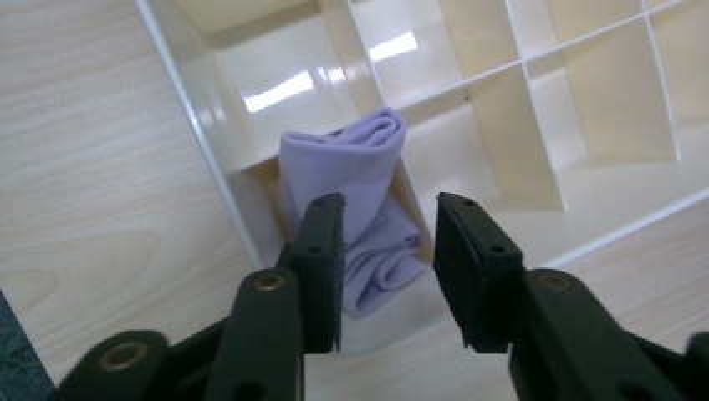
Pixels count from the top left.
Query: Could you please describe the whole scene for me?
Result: A cream, glossy divided tray sits on a light wood-grain surface, with a folded lilac cloth tucked into one of its compartments. Two black gripper fingers reach in from the bottom of the view, on either side of the cloth's lower part. The other visible compartments look empty.
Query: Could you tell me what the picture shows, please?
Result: It shows a black robotic-style gripper over a cream divided tray that holds a folded piece of lilac fabric, on a pale wooden-looking surface.
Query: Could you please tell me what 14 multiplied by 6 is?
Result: It is 84.
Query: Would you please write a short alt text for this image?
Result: Black gripper fingers near a folded lilac cloth in a cream compartment tray.
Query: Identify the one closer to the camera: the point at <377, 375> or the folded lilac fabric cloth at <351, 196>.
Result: The folded lilac fabric cloth at <351, 196>
